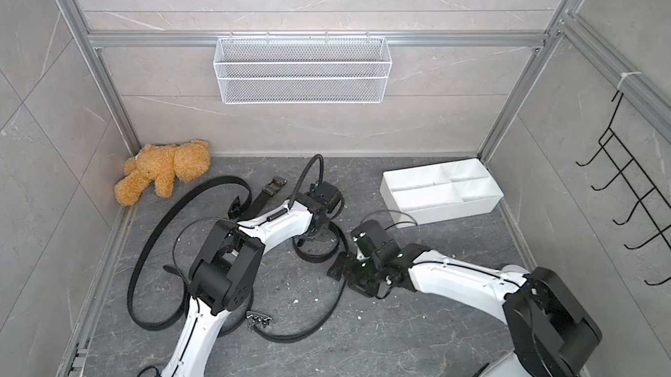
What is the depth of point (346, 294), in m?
0.908
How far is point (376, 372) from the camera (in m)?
0.807
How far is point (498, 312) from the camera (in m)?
0.502
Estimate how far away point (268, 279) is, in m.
0.949
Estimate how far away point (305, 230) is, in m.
0.741
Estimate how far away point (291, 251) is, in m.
1.005
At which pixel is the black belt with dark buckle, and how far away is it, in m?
(244, 209), 1.073 m
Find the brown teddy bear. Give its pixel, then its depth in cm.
(185, 161), 108.1 cm
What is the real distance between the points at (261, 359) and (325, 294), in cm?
21.8
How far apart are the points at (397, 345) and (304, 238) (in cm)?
33.3
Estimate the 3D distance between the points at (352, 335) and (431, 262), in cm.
34.7
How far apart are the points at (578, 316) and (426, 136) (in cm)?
82.4
